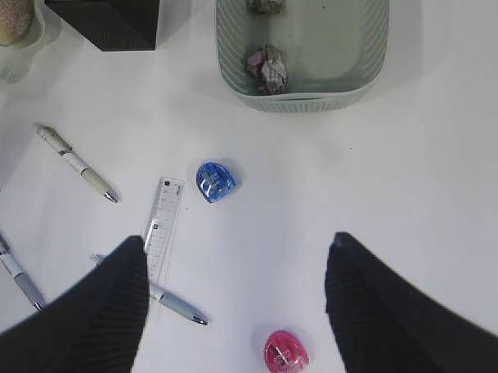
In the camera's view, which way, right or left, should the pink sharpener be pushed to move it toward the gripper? Left.
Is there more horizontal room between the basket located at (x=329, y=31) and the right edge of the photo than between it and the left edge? No.
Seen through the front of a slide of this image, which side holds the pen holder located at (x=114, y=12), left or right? Left.
